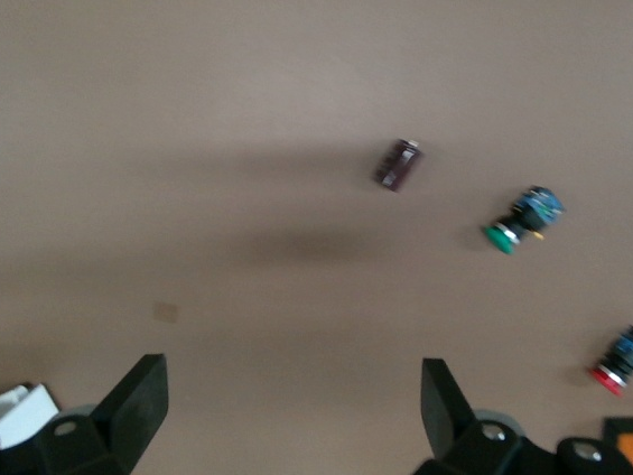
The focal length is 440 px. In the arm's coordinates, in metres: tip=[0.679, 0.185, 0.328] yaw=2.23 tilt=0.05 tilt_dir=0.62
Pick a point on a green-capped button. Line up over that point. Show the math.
Green-capped button: at (522, 219)
Going straight down, the gripper lands at: (314, 211)
Error right in the picture ≈ 0.226 m
Error up in the picture ≈ -0.008 m
Picture right, in the arm's axes = (cos(yaw), sin(yaw)) = (cos(2.23), sin(2.23)) = (-0.612, 0.790)
Picture up, in the arm's axes = (-sin(yaw), cos(yaw)) = (-0.790, -0.612)
Move = error right × picture right + error up × picture up = 0.226 × (-0.612, 0.790) + (-0.008) × (-0.790, -0.612) = (-0.132, 0.183) m
New position = tip + move = (0.679, 0.185) + (-0.132, 0.183) = (0.547, 0.368) m
Length of the move = √((-0.132)² + 0.183²) = 0.226 m
Lined up before the move (within 0.02 m)? 0.226 ≥ 0.02, so no
